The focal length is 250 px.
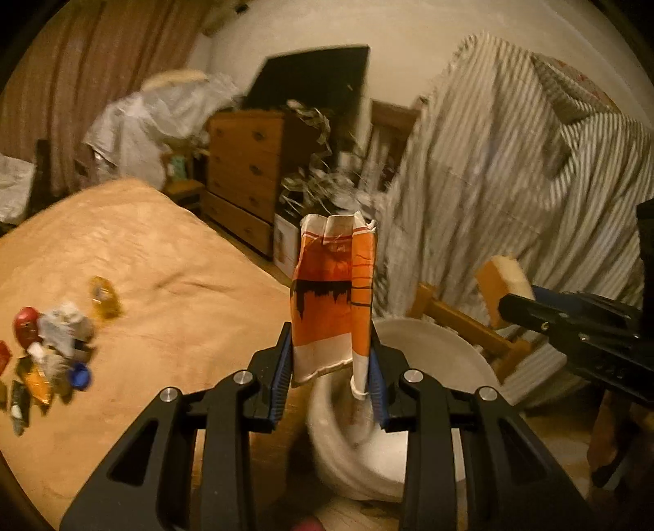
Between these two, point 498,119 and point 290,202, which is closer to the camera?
point 498,119

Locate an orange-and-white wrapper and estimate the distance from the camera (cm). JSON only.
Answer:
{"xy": [333, 294], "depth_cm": 11.2}

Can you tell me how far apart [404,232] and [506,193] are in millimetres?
356

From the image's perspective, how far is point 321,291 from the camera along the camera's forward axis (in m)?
0.111

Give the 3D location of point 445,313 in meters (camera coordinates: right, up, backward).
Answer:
(0.219, -0.083, -0.436)

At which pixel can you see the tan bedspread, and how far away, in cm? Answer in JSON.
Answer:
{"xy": [163, 261], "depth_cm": 42.4}

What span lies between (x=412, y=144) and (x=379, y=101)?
0.642m

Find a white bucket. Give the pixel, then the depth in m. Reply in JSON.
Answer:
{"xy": [441, 360], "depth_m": 0.362}

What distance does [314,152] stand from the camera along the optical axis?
115.6cm

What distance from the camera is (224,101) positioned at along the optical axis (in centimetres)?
153.2

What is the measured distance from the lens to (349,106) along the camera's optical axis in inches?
45.26

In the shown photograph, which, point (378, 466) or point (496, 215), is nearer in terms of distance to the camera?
point (378, 466)

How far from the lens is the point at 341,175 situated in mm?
1136

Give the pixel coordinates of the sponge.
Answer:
[500, 282]

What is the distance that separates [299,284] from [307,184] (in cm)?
107.4

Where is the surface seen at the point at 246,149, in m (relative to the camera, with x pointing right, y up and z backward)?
(-0.469, 0.670, -1.229)

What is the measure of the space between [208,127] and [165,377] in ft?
6.204

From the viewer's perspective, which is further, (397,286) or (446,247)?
(397,286)

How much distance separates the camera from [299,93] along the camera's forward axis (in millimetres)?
1212

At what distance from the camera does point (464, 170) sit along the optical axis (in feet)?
2.025

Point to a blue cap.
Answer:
(79, 375)

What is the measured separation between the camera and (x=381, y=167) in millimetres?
1105
